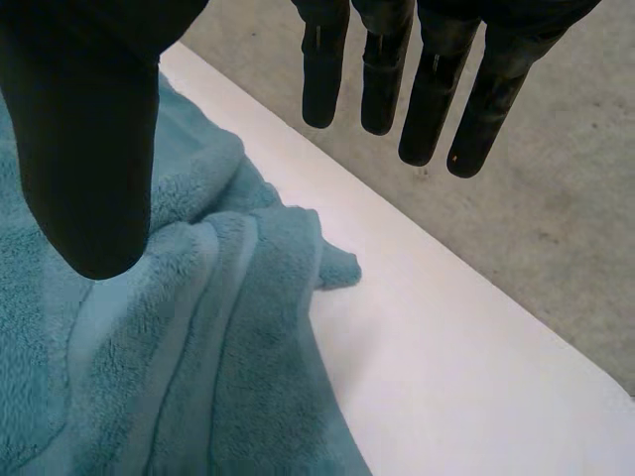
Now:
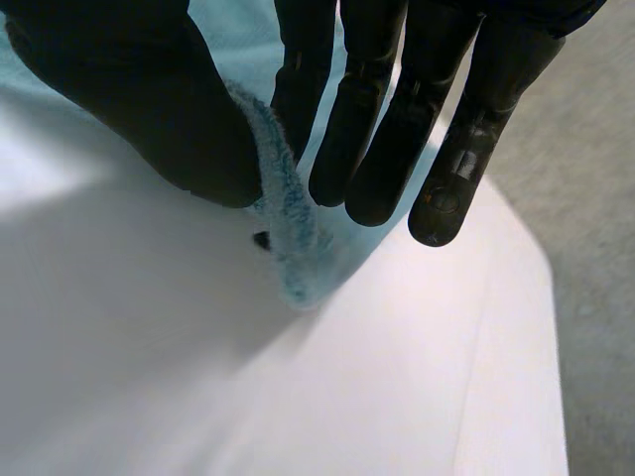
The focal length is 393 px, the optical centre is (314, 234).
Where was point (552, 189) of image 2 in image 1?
[607, 324]
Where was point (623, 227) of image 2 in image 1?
out of view
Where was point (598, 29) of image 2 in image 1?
[595, 187]
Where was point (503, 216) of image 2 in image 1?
[568, 359]
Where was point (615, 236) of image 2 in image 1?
out of view
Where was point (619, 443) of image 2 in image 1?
out of view
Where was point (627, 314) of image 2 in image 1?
out of view
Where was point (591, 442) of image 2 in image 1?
out of view
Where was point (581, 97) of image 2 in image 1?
[603, 240]
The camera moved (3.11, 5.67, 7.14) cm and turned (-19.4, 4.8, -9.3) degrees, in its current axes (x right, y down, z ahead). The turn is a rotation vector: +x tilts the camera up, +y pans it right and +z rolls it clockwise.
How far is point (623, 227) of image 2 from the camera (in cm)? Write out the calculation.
Same point in image 1: out of view, so can't triangulate
Estimated depth ≈ 53.0 cm
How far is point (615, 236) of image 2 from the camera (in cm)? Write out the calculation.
Same point in image 1: out of view, so can't triangulate
Estimated depth ≈ 53.9 cm
